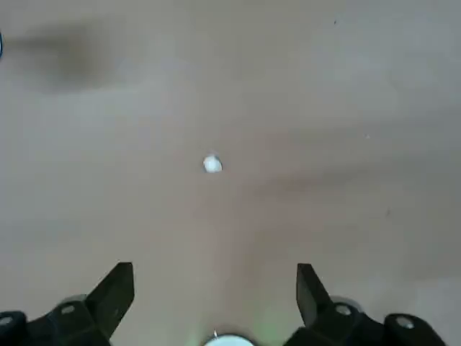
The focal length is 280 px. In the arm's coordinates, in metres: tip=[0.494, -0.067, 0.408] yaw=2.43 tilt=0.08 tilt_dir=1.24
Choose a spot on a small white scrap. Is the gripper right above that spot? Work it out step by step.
Small white scrap: pixel (212, 162)
Where the gripper would land: (224, 160)
Gap right in the image ≈ -0.024 m
Gap up in the image ≈ -0.003 m
Image right, in the arm's axes = (cos(yaw), sin(yaw)) = (cos(2.43), sin(2.43)) = (-0.757, 0.653)
Image up, in the arm's axes = (-sin(yaw), cos(yaw)) = (-0.653, -0.757)
Move = gap right × image right + gap up × image up = -0.024 × (-0.757, 0.653) + (-0.003) × (-0.653, -0.757) = (0.020, -0.013) m
Target = tip + move = (0.494, -0.067) + (0.020, -0.013) = (0.514, -0.080) m
Length of the move = √(0.020² + (-0.013)²) = 0.024 m
Lined up (within 0.02 m)? 0.024 ≥ 0.02, so no
